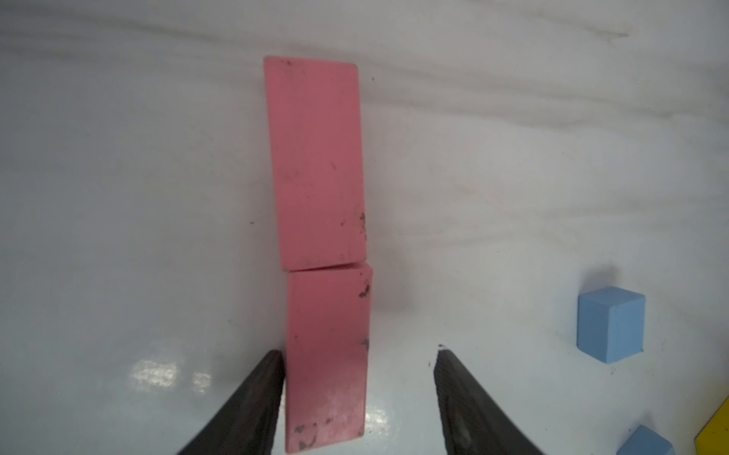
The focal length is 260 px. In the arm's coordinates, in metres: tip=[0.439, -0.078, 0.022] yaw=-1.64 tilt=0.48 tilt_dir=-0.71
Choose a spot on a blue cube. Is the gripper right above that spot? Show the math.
Blue cube: pixel (611, 308)
Where the gripper would land: (361, 366)
Offset right in the image ≈ 0.127 m
Offset up in the image ≈ 0.007 m
Image right, in the arm's axes = (cos(yaw), sin(yaw)) = (cos(-1.64), sin(-1.64)) = (-0.069, -0.998)
Image up, in the arm's axes = (-sin(yaw), cos(yaw)) = (0.998, -0.069)
Move = offset right × image right + offset up × image up = 0.127 × (-0.069, -0.998) + 0.007 × (0.998, -0.069) = (-0.002, -0.127) m
Target = tip + move = (0.439, -0.078) + (-0.002, -0.127) = (0.437, -0.205) m
Length of the move = √((-0.002)² + (-0.127)²) = 0.127 m
Lined up (within 0.02 m)? 0.127 ≥ 0.02, so no
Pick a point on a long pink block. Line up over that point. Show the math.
Long pink block: pixel (312, 89)
Where the gripper would land: (361, 366)
Offset right in the image ≈ -0.017 m
Offset up in the image ≈ 0.088 m
Image right, in the arm's axes = (cos(yaw), sin(yaw)) = (cos(-1.64), sin(-1.64)) = (-0.069, -0.998)
Image up, in the arm's axes = (-sin(yaw), cos(yaw)) = (0.998, -0.069)
Move = offset right × image right + offset up × image up = -0.017 × (-0.069, -0.998) + 0.088 × (0.998, -0.069) = (0.089, 0.011) m
Target = tip + move = (0.439, -0.078) + (0.089, 0.011) = (0.528, -0.067) m
Length of the move = √(0.089² + 0.011²) = 0.090 m
Lined up before moving (within 0.02 m)? 0.090 ≥ 0.02, so no
